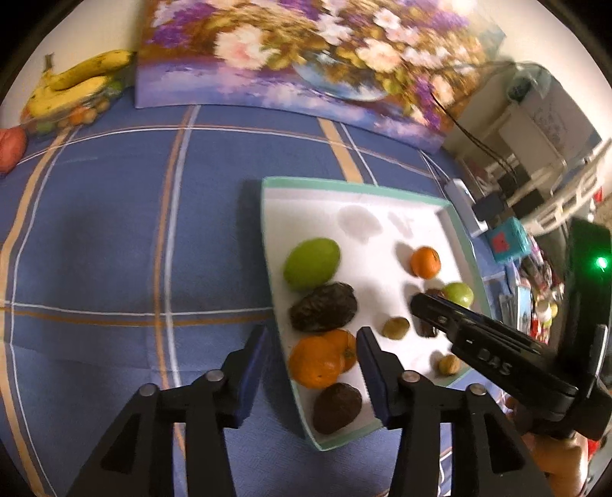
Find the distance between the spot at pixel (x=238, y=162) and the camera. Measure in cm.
22.9 cm
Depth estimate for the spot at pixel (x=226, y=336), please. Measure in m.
0.167 m
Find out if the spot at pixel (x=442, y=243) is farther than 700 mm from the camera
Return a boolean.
false
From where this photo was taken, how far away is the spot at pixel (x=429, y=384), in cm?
6.9 cm
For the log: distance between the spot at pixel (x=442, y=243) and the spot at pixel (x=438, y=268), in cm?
8.9 cm
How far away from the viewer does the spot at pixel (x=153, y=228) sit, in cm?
17.2 cm
